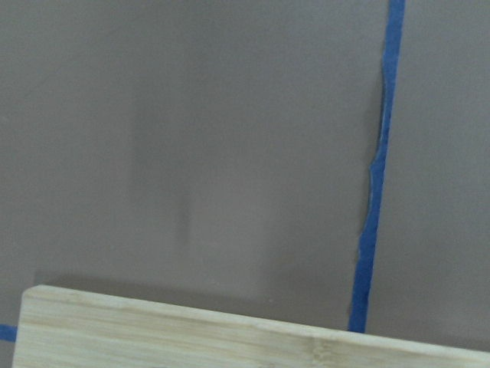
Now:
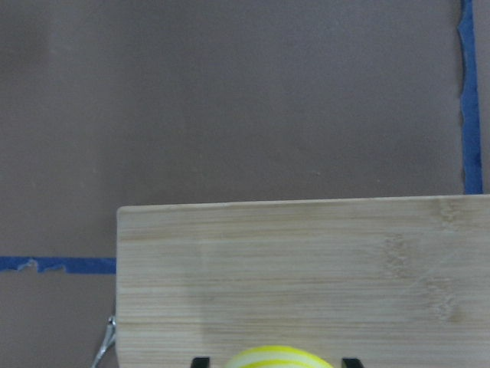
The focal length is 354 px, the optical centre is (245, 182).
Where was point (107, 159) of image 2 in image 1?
[26, 235]
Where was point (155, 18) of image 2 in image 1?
[89, 104]
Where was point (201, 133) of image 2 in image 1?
[115, 226]
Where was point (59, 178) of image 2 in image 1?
out of view
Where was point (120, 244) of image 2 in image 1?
[21, 325]
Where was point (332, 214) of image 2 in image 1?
[215, 333]
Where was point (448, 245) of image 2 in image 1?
out of view
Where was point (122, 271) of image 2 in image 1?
[19, 351]
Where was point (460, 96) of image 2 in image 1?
[360, 234]
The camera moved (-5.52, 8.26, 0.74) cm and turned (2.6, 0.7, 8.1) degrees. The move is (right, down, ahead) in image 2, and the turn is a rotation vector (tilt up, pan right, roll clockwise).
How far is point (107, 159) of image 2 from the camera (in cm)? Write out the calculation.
Same point in image 1: (26, 235)
Lens distortion: small
Without the rotation = (26, 235) rotated by (-2.6, -0.7, -8.1) degrees = (29, 283)
Shift in y = 283 - 159 = 124 px
Pixels from centre = 283 - 182 = 101 px
Depth = (focal length * move down - pixels from centre * move ahead) / shift = (354 * 8.26 - 101 * 0.74) / 124 = (2924.04 - 74.74) / 124 = 2849.3 / 124 = 23.0 cm
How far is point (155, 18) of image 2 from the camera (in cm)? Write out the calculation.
Same point in image 1: (89, 104)
Lens distortion: small
Without the rotation = (89, 104) rotated by (-2.6, -0.7, -8.1) degrees = (77, 143)
Shift in y = 143 - 18 = 125 px
Pixels from centre = 143 - 182 = -39 px
Depth = (focal length * move down - pixels from centre * move ahead) / shift = (354 * 8.26 - (-39) * 0.74) / 125 = (2924.04 - (-28.86)) / 125 = 2952.9 / 125 = 23.6 cm
